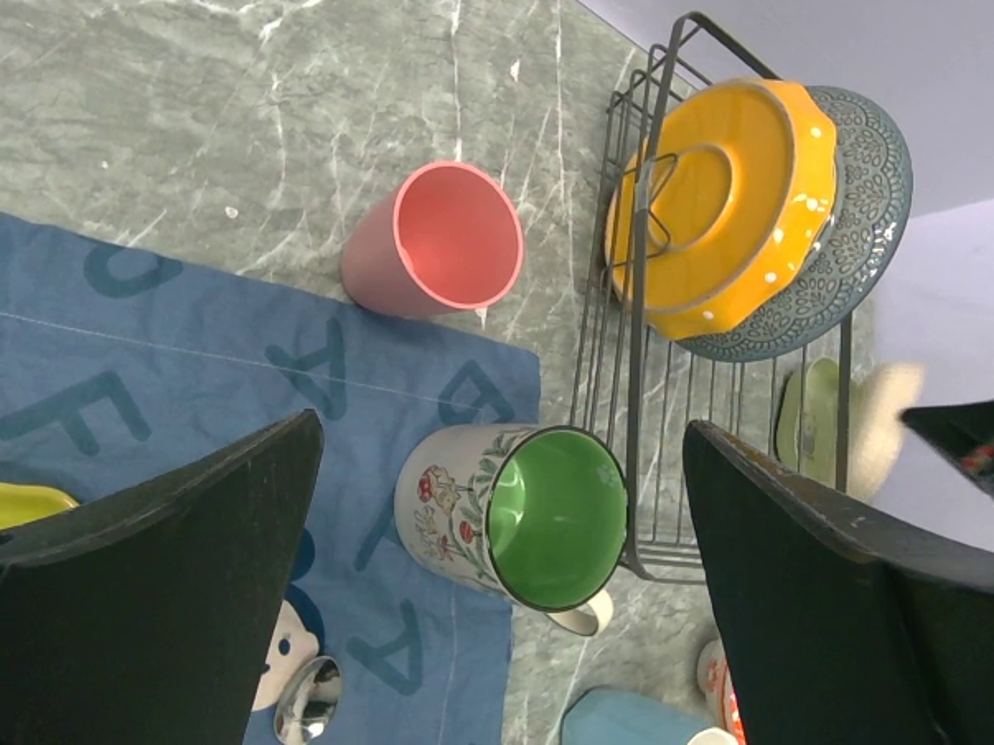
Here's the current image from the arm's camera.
1. Say the depth of the pink cup at (437, 243). Report lengths in cm.
40.1 centimetres.
2. How much further along its pointing direction must the tool tip go to reach the level of the orange scalloped plate at (726, 185) in cm?
28.7 centimetres.
3. What is the forward (approach-axis) distance from the jaw tips to the grey patterned plate at (874, 170) in cm?
26.9 centimetres.
4. is the gripper right of the grey patterned plate at (874, 170)
No.
5. need to line the fingers up with the orange scalloped plate at (726, 185), which way, left or right?
Right.
6. Is the pink cup at (437, 243) on the gripper's right or left side?
Left.
